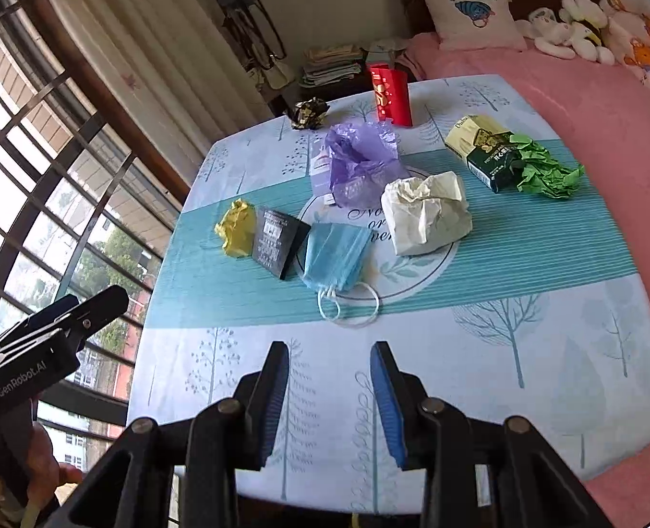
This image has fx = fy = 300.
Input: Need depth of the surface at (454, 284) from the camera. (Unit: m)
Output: 0.259 m.
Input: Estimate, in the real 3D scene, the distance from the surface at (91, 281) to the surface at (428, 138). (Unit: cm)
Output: The distance is about 81.2 cm.
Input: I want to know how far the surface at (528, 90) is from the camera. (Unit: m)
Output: It's 0.559 m away.
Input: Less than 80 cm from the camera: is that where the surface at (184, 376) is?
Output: yes
